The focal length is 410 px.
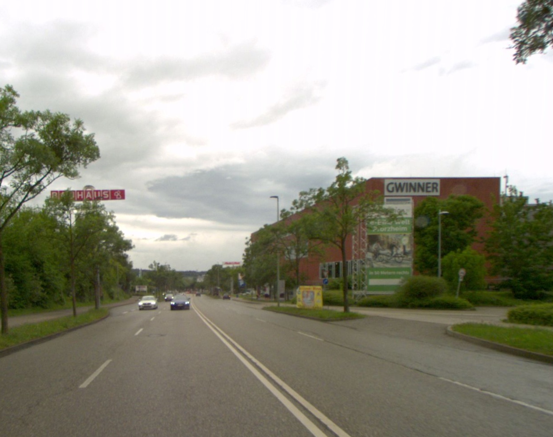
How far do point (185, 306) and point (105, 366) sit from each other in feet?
101

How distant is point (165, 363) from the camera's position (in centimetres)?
886

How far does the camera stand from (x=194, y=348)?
11.4 metres

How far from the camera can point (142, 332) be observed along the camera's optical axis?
645 inches

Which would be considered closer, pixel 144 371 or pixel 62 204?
pixel 144 371

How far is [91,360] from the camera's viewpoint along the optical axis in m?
9.25

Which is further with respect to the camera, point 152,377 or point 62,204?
point 62,204

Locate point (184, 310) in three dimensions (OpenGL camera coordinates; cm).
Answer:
(-762, -761, -3327)

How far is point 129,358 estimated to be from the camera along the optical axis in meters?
9.50

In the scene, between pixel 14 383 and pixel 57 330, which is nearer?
pixel 14 383

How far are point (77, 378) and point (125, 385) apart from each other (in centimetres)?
143

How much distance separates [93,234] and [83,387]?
1470 centimetres

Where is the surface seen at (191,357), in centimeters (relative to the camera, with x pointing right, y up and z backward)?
(-207, -346, -978)

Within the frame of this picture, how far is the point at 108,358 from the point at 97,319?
15.1 m

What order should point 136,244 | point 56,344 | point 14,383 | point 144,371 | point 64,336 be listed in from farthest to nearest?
point 136,244 → point 64,336 → point 56,344 → point 144,371 → point 14,383

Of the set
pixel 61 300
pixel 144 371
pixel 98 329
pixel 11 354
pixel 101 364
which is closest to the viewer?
pixel 144 371

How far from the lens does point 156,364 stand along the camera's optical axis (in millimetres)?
8877

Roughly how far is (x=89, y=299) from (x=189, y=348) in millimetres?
43502

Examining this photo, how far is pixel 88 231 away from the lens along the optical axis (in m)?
20.0

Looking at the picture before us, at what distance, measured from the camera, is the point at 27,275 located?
28412 millimetres

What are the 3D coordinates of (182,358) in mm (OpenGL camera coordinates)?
(-2270, -3438, -9607)

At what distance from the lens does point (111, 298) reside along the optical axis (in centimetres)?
6363

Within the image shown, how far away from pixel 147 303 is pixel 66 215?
2146 centimetres
